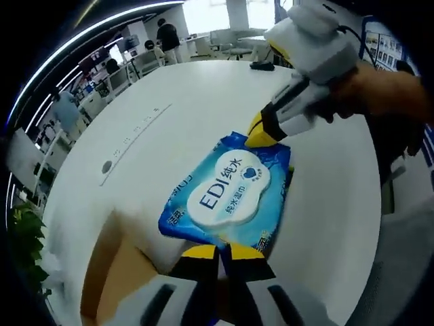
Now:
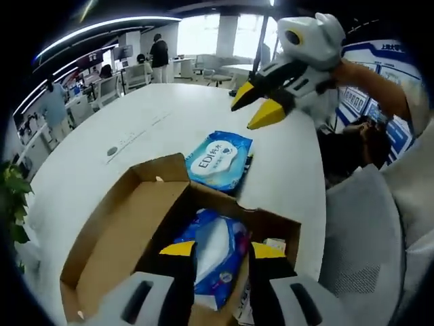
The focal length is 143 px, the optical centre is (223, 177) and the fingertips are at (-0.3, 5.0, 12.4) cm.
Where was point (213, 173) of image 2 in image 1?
[227, 223]
